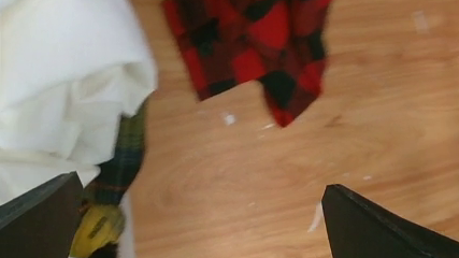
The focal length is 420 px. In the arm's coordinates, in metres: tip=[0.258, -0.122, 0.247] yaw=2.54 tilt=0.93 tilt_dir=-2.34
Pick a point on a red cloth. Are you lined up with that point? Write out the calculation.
Red cloth: pixel (246, 14)
Spot straight below the gripper: (144, 165)
Offset right in the picture ≈ 0.067 m
Offset up in the picture ≈ 0.119 m
Picture right, in the arm's axes = (cos(yaw), sin(yaw)) = (cos(2.54), sin(2.54)) = (-0.824, 0.566)
Picture up, in the arm's axes = (-sin(yaw), cos(yaw)) = (-0.566, -0.824)
Move = offset right × picture right + offset up × picture up = 0.067 × (-0.824, 0.566) + 0.119 × (-0.566, -0.824) = (-0.123, -0.060) m
Goal = tip + move = (0.258, -0.122) + (-0.123, -0.060) = (0.135, -0.182) m
Length of the move = √((-0.123)² + (-0.060)²) = 0.137 m
Lined up (within 0.02 m)? 0.137 ≥ 0.02, so no
